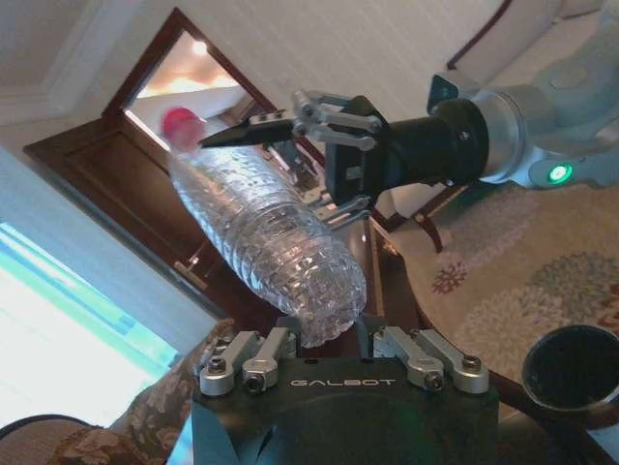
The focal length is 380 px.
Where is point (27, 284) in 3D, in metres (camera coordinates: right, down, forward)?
(-1.727, 0.287, 2.305)

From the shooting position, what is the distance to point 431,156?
0.943ft

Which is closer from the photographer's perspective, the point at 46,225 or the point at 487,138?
the point at 487,138

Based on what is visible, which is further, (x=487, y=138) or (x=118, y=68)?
(x=118, y=68)

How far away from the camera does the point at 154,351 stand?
8.589 ft

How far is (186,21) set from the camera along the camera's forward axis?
2154mm

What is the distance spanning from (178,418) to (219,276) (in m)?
0.88

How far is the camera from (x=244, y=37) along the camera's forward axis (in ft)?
7.09

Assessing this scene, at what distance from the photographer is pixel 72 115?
7.752 ft

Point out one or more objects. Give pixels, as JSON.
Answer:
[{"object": "trash bin", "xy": [571, 372]}]

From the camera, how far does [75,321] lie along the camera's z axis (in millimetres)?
2420

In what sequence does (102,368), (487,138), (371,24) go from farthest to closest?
(102,368) → (371,24) → (487,138)

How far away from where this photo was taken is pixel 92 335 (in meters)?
2.46

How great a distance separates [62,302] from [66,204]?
74.9cm

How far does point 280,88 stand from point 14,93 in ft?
4.77

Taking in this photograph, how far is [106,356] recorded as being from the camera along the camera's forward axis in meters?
2.47

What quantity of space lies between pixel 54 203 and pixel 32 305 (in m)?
0.74

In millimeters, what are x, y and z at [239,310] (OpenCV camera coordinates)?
(-422, 431, 2249)
